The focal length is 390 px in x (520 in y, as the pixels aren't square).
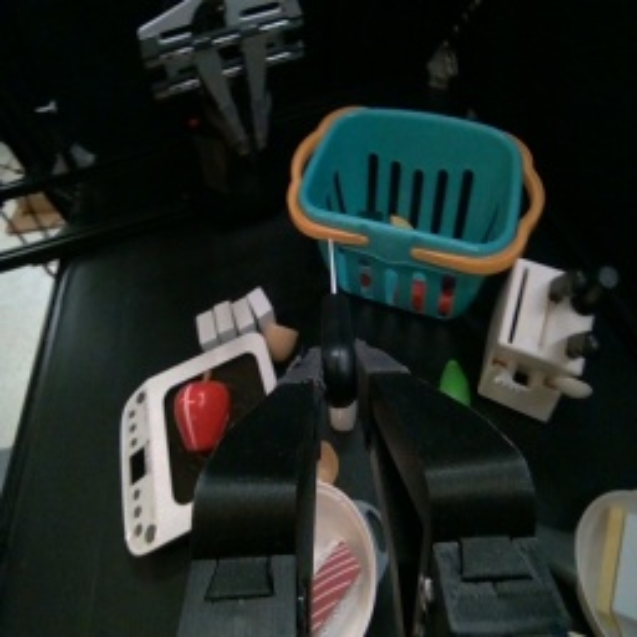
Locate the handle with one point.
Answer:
(342,359)

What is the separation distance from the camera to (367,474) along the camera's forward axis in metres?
0.41

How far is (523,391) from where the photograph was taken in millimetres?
398
